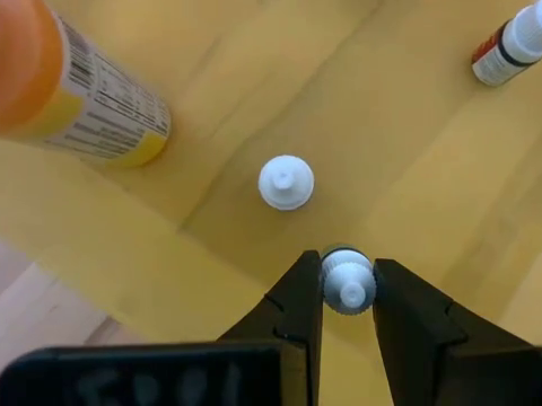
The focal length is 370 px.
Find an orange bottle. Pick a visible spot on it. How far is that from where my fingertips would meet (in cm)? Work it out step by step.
Where the fingertips would meet: at (352, 270), depth ≈ 11.0 cm
Orange bottle: at (42, 94), depth ≈ 7.8 cm
Ahead = object depth − fingertip depth = 7.8 − 11.0 = -3.2 cm
Right of the fingertips ≈ -7.0 cm
Down from the fingertips ≈ -4.3 cm
Straight-line distance = √(ahead² + right² + down²) = √((-3.2)² + (-7.0)² + (-4.3)²) = 8.8 cm
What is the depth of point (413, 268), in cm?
15.2
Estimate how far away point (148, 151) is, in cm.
13.6
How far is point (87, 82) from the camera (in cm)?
8.9
